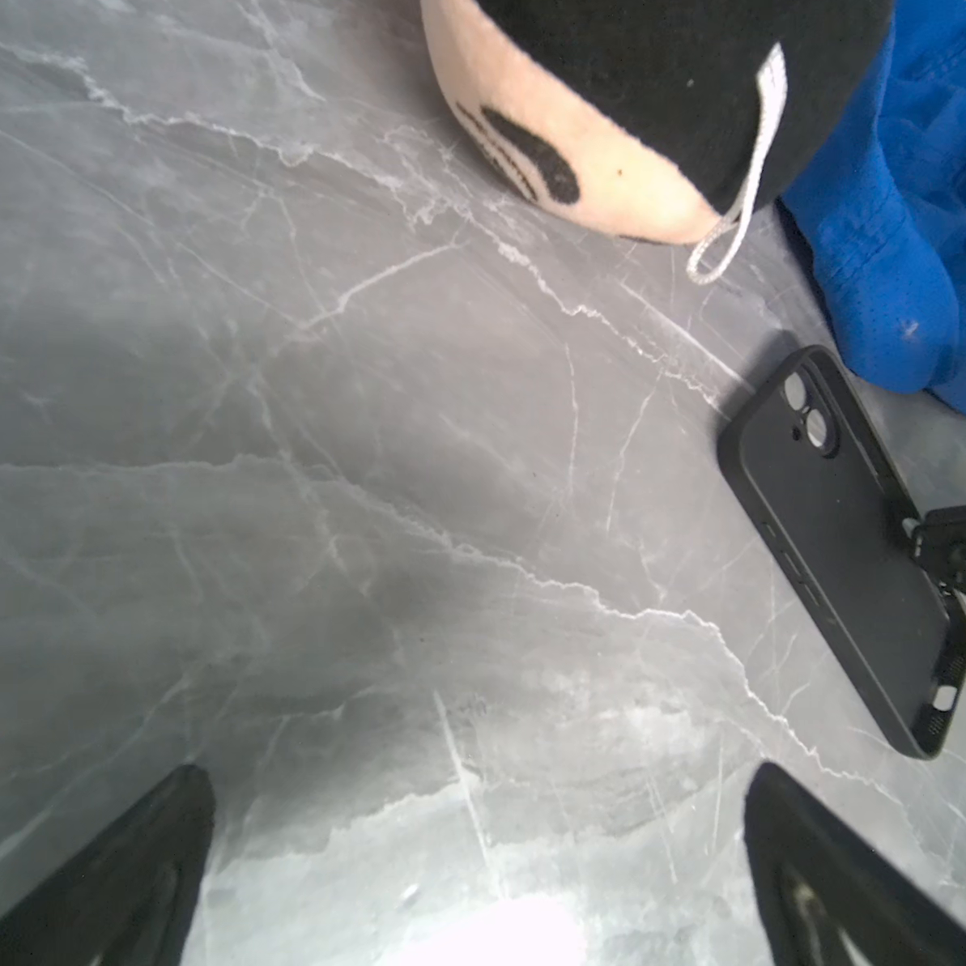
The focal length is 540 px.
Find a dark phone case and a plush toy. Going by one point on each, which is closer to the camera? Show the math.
Dark phone case: pixel (829, 502), depth ≈ 22.3 cm
Plush toy: pixel (651, 110), depth ≈ 11.7 cm
Comparison: 11.7 < 22.3
Answer: plush toy
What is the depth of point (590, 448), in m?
0.17
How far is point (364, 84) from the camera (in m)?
0.16
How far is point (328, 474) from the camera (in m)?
0.14
